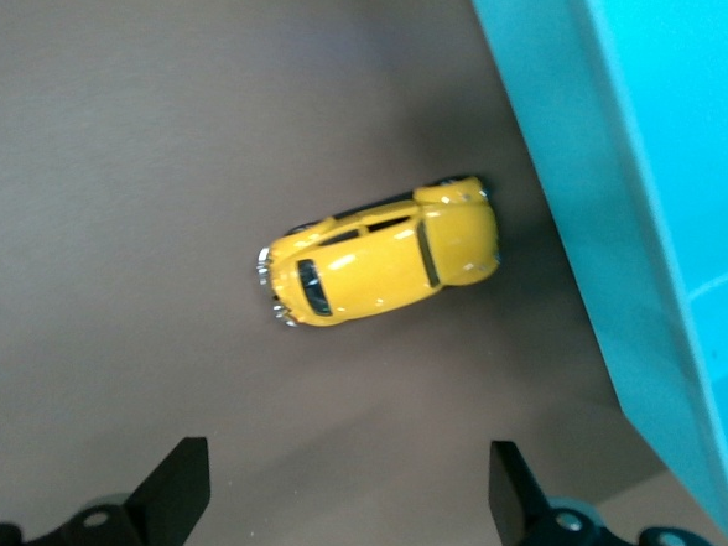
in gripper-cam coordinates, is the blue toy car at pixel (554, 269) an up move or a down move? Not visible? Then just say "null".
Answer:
null
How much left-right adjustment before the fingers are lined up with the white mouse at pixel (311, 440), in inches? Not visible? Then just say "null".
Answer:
null
